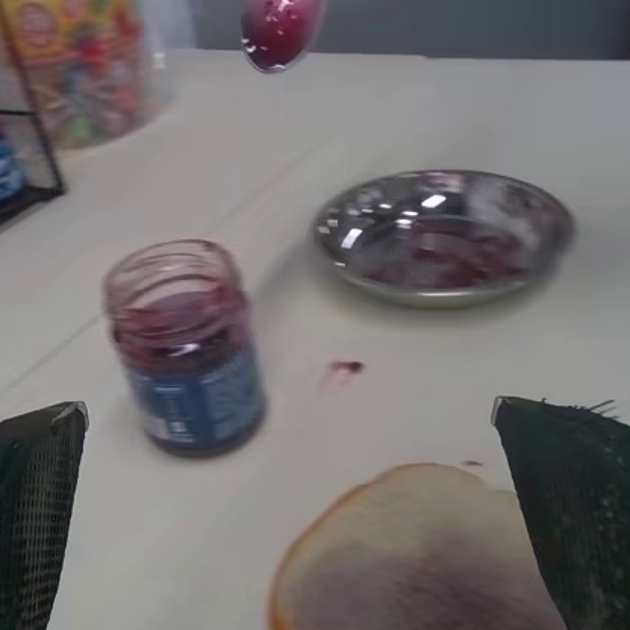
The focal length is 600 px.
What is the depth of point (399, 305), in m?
0.315
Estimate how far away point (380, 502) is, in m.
0.213
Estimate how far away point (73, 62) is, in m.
0.528
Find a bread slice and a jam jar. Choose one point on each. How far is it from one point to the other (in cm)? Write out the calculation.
Bread slice: at (439, 606), depth ≈ 18.2 cm
Jam jar: at (185, 346), depth ≈ 21.7 cm
Difference across the image ≈ 11.5 cm
Depth difference = 21.7 − 18.2 = 3.5 cm
Straight-line distance = √(difference across the image² + depth difference²) = √(11.5² + 3.5²) = 12.0 cm
